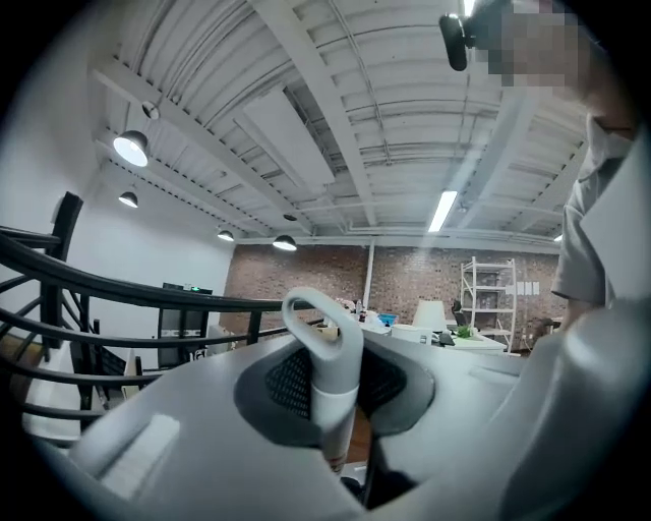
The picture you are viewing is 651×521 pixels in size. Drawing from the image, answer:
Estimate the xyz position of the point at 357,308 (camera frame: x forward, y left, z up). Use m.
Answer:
(1.567, -0.345, -0.582)

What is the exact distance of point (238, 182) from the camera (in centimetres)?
286.9

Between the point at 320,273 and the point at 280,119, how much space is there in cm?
342.2

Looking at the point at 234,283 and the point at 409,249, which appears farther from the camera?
the point at 234,283

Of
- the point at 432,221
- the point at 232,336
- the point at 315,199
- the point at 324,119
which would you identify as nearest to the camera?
the point at 232,336

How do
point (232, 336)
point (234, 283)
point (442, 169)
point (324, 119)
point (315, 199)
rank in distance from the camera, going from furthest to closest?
point (234, 283)
point (315, 199)
point (442, 169)
point (324, 119)
point (232, 336)

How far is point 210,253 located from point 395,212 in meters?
6.06

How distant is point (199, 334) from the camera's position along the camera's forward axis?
451.2 centimetres

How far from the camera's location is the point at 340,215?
3196 millimetres

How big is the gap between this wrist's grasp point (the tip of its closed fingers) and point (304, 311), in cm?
416.4

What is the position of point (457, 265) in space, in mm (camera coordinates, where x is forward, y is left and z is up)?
(2778, -2912, -240)

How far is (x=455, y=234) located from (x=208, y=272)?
747.0 cm

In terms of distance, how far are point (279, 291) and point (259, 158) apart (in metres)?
3.54

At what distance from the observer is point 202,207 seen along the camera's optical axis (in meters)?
4.19

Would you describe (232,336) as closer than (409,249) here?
Yes

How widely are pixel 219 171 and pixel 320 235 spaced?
3.02 meters

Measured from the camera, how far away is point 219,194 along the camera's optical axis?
3.40 meters

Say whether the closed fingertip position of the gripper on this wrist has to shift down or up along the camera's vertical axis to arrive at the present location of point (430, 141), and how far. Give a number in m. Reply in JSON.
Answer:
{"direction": "up", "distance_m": 1.443}

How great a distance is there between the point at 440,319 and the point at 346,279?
10.023ft

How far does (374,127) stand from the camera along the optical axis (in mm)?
1469

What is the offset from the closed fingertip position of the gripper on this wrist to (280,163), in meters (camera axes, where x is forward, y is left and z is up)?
(1.780, 0.623, 1.302)

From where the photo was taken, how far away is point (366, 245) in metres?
3.79

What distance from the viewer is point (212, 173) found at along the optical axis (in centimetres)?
256.8

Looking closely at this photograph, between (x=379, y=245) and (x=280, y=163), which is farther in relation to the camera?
(x=379, y=245)

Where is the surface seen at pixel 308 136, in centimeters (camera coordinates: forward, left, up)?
(146.5, 18.2, 130.8)

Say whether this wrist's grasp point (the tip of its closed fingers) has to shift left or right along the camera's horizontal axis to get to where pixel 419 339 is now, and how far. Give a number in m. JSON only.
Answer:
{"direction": "right", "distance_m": 0.426}

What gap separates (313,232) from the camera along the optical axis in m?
4.51
